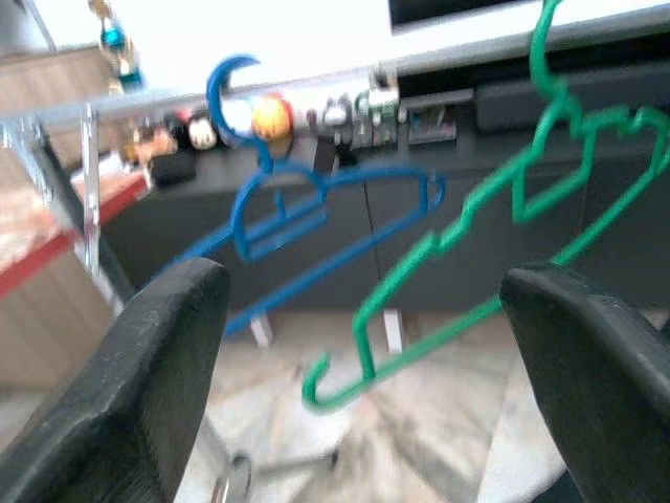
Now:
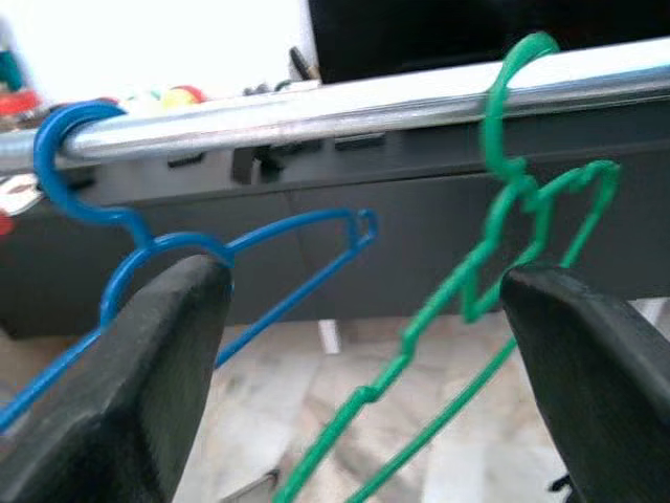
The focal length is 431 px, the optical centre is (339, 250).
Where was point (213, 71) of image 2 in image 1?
hidden
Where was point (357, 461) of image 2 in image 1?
[415, 452]
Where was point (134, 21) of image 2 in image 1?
[237, 40]
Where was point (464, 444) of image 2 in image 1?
[525, 448]
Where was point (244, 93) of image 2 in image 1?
[326, 102]
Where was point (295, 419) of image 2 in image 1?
[356, 408]
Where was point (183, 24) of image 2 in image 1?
[278, 42]
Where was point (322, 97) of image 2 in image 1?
[406, 44]
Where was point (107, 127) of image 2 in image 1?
[248, 74]
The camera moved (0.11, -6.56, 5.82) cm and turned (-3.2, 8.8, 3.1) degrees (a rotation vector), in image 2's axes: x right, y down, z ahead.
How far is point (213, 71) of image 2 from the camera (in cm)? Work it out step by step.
Match in image 1: hidden, so can't triangulate
Depth by eye ≈ 97.9 cm
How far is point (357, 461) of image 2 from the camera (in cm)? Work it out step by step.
Match in image 1: (415, 452)
Lens distortion: small
With the camera's turn undone = (415, 452) rotated by (3.2, -8.8, -3.1) degrees = (357, 418)
Disparity in y = 418 − 461 = -43 px
Pixels from centre = 418 − 250 = 168 px
Depth = (focal length × move down − pixels from centre × move ahead) / disparity = (431 × (-6.56) − 168 × 5.82) / (-43) = (-2827.36 − 977.76) / (-43) = -3805.12 / (-43) = 88.5 cm
